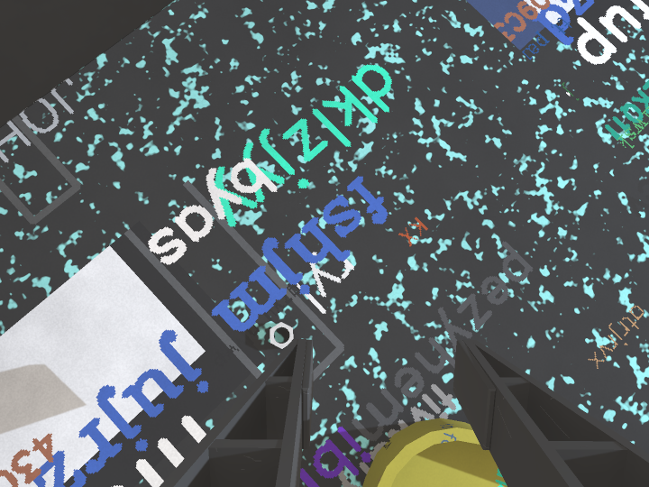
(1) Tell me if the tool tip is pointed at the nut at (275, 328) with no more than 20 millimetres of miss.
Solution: no
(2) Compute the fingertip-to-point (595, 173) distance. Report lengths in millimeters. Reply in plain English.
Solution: 159 millimetres, roughly.
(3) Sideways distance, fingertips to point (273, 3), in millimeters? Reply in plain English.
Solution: Best guess: 44 millimetres left.
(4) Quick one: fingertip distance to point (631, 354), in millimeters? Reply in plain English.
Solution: Around 140 millimetres to point (631, 354).
